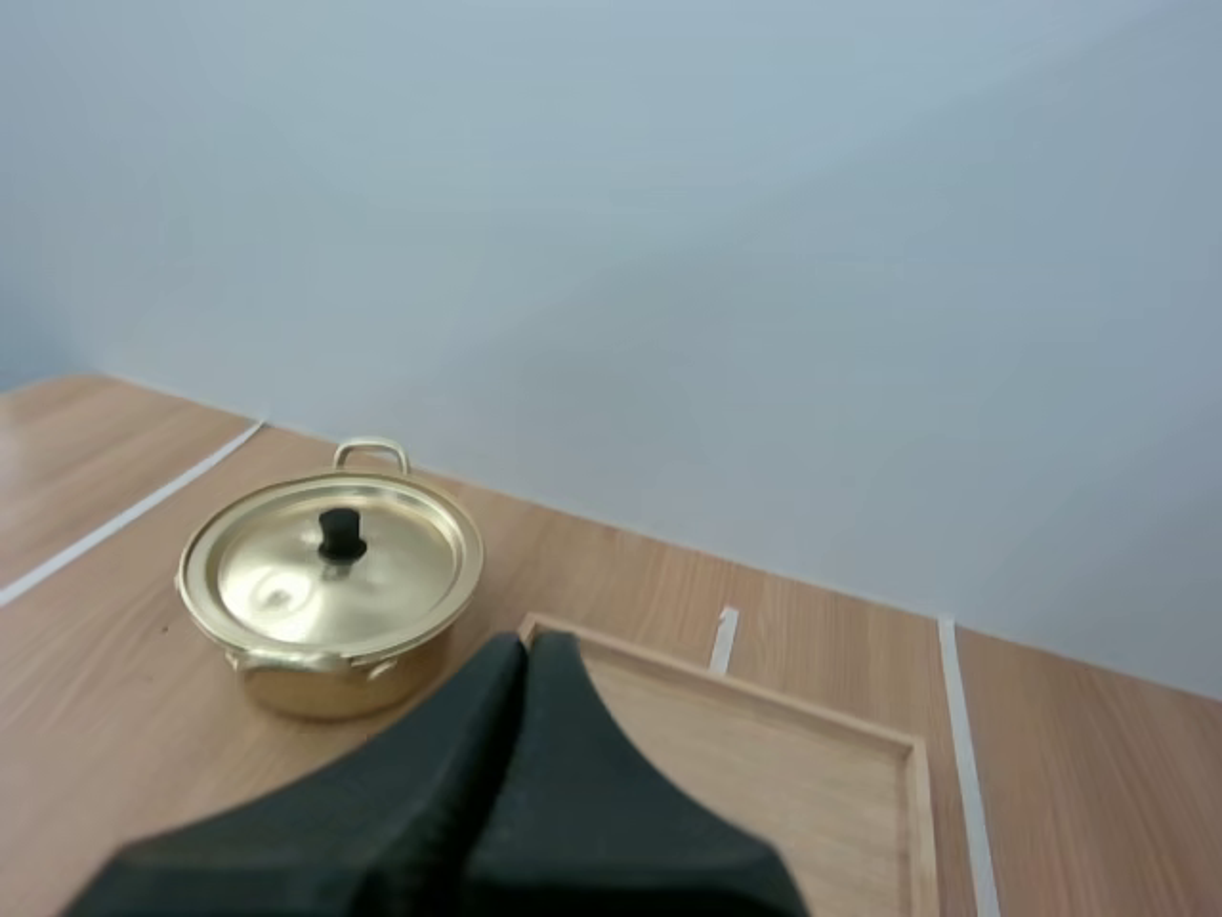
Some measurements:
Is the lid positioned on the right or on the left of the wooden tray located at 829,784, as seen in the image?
left
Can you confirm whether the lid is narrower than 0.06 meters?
no
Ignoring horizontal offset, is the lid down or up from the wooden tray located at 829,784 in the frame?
up
